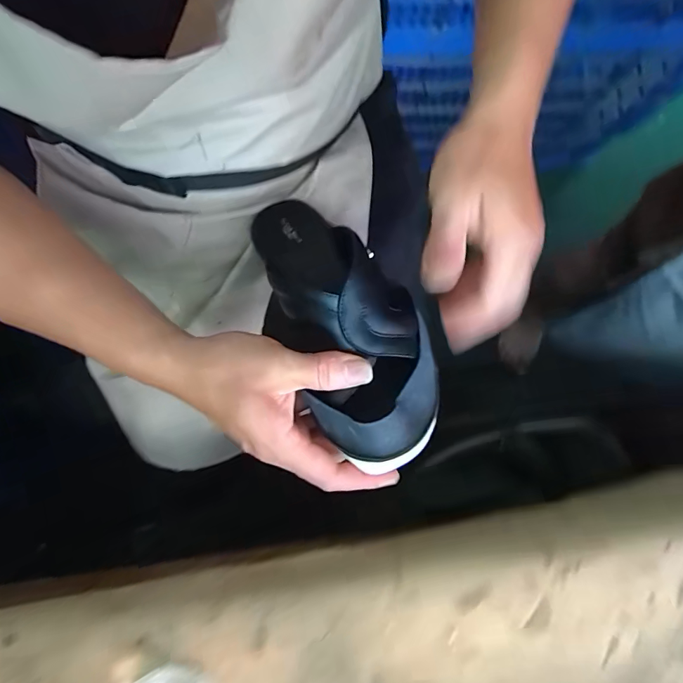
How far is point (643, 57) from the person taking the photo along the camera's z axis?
81.8 centimetres

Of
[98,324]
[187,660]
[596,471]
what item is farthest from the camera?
[596,471]

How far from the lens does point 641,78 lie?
83.3 cm

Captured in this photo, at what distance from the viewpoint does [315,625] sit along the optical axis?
0.29m

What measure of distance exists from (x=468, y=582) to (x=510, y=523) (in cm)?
5.7

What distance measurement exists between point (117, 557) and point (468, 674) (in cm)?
56.8

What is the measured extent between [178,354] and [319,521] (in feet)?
2.37

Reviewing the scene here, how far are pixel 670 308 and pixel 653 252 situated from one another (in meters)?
0.06

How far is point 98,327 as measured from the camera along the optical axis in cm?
25.4

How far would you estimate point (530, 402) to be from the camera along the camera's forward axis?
2.875 feet

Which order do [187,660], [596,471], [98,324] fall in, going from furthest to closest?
[596,471]
[187,660]
[98,324]

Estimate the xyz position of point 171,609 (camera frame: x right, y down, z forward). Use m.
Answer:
(-0.125, 0.196, 0.302)

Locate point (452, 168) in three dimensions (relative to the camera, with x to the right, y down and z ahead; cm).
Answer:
(6.9, -10.9, 25.9)

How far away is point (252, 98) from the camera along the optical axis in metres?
0.27

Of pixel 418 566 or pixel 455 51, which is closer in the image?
pixel 418 566

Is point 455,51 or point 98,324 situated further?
point 455,51

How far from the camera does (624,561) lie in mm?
297

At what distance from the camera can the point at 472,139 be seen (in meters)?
0.26

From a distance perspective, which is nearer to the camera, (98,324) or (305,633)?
(98,324)

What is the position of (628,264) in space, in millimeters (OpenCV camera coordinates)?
(304, -81, 437)

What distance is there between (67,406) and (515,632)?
639 mm

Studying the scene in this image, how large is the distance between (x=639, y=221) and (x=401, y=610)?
433 millimetres

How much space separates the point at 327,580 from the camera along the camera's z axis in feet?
1.00
